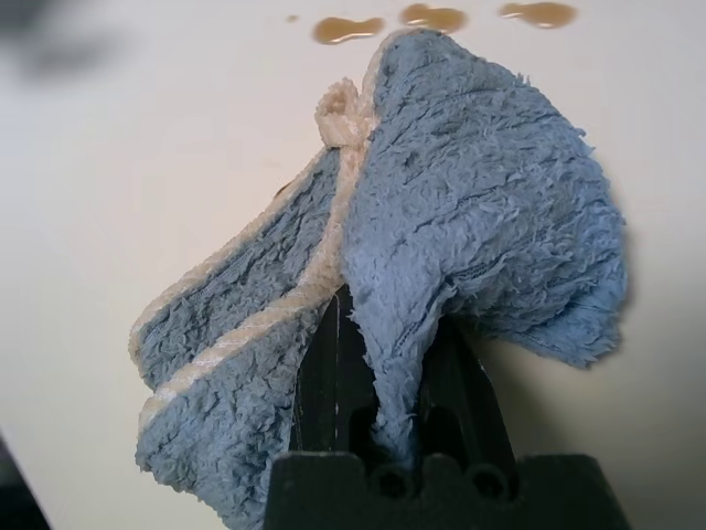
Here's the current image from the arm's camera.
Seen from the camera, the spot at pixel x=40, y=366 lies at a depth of 16.9 centimetres.
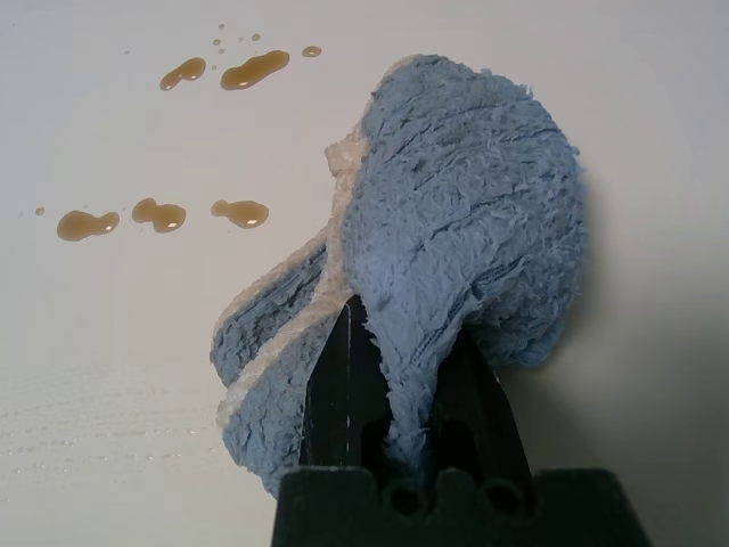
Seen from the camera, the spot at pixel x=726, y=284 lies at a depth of 11.3 centimetres.
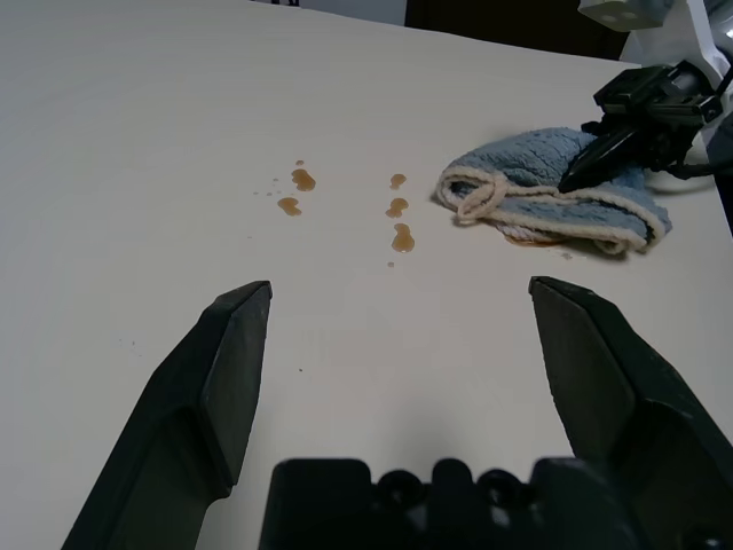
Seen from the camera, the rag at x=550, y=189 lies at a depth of 32.2 centimetres.
